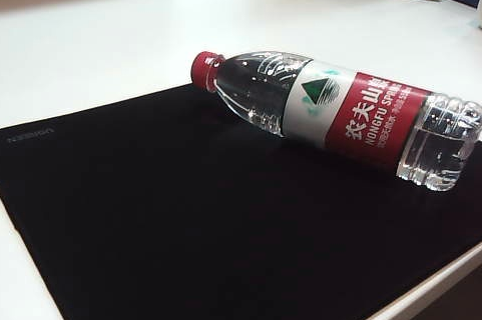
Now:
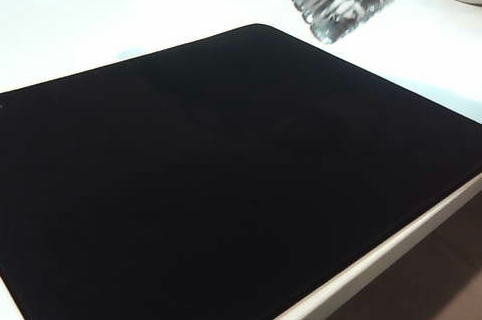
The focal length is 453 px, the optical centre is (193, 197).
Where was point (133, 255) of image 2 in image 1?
[174, 280]
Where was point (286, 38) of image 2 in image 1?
hidden
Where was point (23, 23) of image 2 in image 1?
[72, 51]
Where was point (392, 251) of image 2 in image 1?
[429, 289]
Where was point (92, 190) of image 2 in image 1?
[136, 215]
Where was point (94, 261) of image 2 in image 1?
[137, 284]
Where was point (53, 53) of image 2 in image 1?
[100, 81]
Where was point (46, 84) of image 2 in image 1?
[93, 111]
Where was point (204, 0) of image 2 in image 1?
[244, 32]
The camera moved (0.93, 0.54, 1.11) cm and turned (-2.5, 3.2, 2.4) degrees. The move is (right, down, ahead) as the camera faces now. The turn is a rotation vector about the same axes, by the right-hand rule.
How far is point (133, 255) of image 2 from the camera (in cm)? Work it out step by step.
In image 1: (174, 280)
Lens distortion: small
With the camera's turn undone = (174, 280) rotated by (2.5, -3.2, -2.4) degrees = (152, 261)
Disparity in x = 152 − 133 = 19 px
Pixels from centre = 152 − 193 = -41 px
Depth = (focal length × move right − pixels from centre × move ahead) ÷ disparity = (453 × 0.93 − (-41) × 1.11) ÷ 19 = (421.29 − (-45.51)) ÷ 19 = 466.8 ÷ 19 = 24.6 cm
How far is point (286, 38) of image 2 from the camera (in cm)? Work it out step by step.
In image 1: hidden, so can't triangulate
Depth ≈ 47.6 cm
